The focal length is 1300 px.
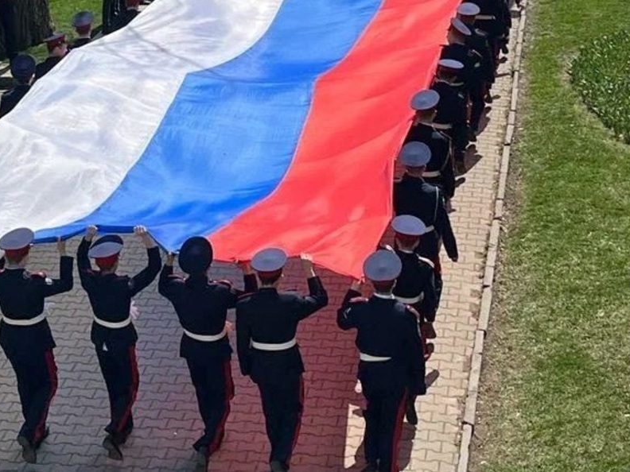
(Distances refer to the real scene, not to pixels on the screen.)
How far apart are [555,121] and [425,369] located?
456 centimetres

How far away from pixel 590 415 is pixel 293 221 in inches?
80.2

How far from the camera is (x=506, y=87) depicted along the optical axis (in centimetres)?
1263

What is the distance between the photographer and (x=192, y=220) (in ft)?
24.0

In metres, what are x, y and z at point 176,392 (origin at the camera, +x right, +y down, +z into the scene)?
(-0.85, 0.97, 7.98)

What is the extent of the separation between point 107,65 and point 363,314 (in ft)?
10.7

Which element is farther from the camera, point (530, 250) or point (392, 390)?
point (530, 250)

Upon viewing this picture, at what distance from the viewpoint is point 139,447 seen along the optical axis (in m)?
7.42

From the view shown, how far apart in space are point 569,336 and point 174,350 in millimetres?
2544

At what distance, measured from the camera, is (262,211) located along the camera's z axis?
742cm

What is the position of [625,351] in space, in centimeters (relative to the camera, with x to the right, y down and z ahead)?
(192, 72, 809)

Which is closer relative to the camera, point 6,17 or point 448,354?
point 448,354

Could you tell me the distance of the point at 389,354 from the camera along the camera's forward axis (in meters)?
6.71

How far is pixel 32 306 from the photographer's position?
23.1 ft

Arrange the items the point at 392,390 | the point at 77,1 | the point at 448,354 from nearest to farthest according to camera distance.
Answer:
the point at 392,390
the point at 448,354
the point at 77,1

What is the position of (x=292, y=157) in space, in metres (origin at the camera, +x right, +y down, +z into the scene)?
(-0.14, -0.48, 8.05)

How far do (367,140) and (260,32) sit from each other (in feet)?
6.76

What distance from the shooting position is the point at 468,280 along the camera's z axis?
29.9ft

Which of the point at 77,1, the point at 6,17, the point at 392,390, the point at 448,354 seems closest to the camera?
the point at 392,390

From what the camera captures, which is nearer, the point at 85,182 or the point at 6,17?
the point at 85,182

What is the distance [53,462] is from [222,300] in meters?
1.42

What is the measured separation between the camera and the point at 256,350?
6.85 metres

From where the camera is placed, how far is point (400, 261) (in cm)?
685
